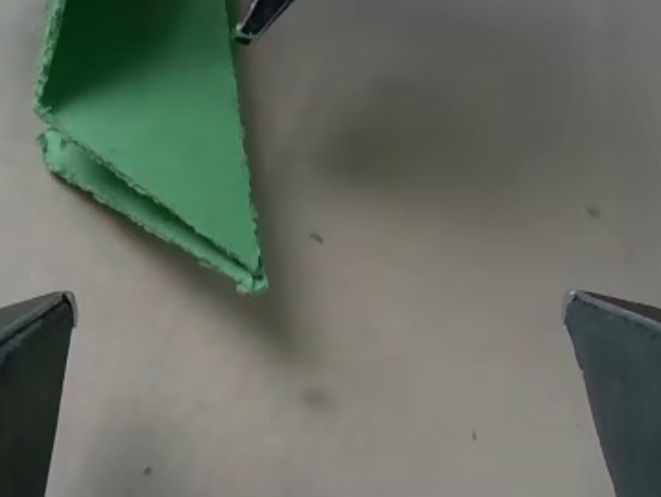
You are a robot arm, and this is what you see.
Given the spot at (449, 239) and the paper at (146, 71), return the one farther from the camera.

the spot at (449, 239)

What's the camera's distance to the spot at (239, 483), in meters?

about 0.115 meters

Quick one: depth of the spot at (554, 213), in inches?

about 6.9 inches

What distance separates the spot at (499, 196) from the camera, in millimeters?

about 171 millimeters

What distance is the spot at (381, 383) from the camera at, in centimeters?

about 13.4 centimeters

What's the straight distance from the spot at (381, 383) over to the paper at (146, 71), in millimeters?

about 72 millimeters

